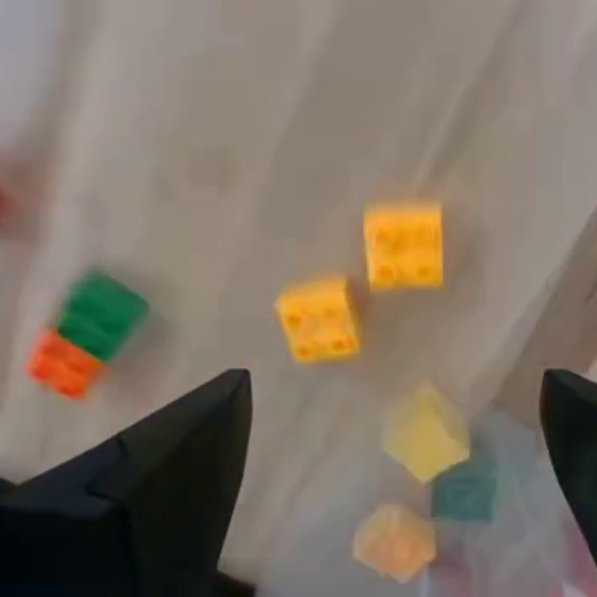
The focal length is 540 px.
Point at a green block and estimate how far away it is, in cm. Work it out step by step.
Pixel: (105, 309)
Edge pixels: (79, 345), (120, 284)
Apparent span = √((120 - 79)² + (345 - 284)²) = 73 px
Real span ≈ 3.4 cm
Distance from the camera = focal length × real span / apparent span = 540 × 3.4 / 73 = 25.2 cm
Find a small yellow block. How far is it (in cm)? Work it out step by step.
Pixel: (425, 425)
Edge pixels: (400, 462), (453, 408)
Apparent span = √((453 - 400)² + (462 - 408)²) = 76 px
Real span ≈ 3.7 cm
Distance from the camera = focal length × real span / apparent span = 540 × 3.7 / 76 = 26.3 cm
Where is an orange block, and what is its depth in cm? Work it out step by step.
Pixel: (63, 367)
Edge pixels: (36, 349), (90, 384)
Apparent span = √((90 - 36)² + (384 - 349)²) = 64 px
Real span ≈ 3.0 cm
Distance from the camera = focal length × real span / apparent span = 540 × 3.0 / 64 = 25.3 cm
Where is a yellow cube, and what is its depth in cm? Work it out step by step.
Pixel: (403, 226)
Edge pixels: (365, 247), (441, 247)
Apparent span = 441 - 365 = 76 px
Real span ≈ 3.1 cm
Distance from the camera = focal length × real span / apparent span = 540 × 3.1 / 76 = 22.0 cm
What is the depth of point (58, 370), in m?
0.26
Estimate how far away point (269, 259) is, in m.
0.25
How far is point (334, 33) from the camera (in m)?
0.21
